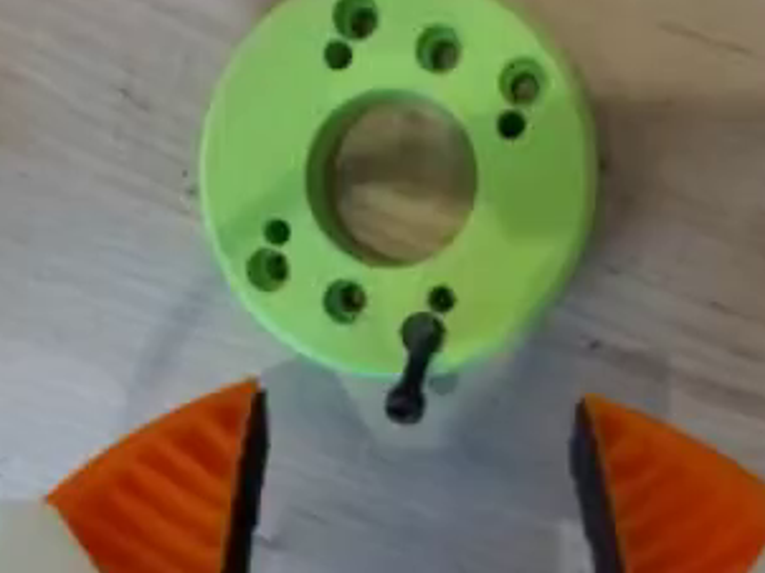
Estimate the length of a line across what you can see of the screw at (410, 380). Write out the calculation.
Real size ~ 2.5 cm
Opposite edges: (401, 421), (427, 315)
Size in the image = sqrt((427 - 401)**2 + (421 - 315)**2) = 109 px
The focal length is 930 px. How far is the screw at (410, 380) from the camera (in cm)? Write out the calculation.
Distance = focal length * real size / size in the image = 930 * 2.5 / 109 = 21.3 cm
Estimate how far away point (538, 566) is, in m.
0.235
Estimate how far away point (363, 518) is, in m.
0.239
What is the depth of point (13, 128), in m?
0.232
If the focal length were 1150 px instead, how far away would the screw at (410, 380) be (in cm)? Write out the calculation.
Distance = focal length * real size / size in the image = 1150 * 2.5 / 109 = 26.4 cm
